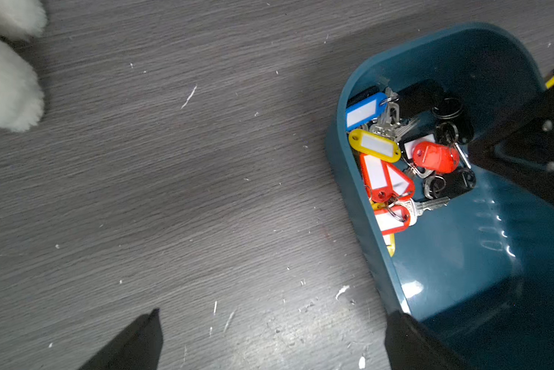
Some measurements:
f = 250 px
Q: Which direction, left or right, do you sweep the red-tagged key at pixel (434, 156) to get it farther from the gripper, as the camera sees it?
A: right
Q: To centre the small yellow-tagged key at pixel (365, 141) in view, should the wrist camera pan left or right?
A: right
